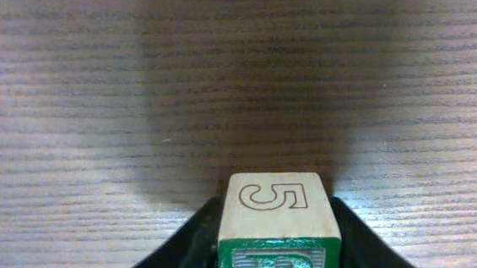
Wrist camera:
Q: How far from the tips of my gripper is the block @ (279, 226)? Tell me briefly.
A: Right now, the block @ (279, 226) is 1.0 inches from the gripper tips.
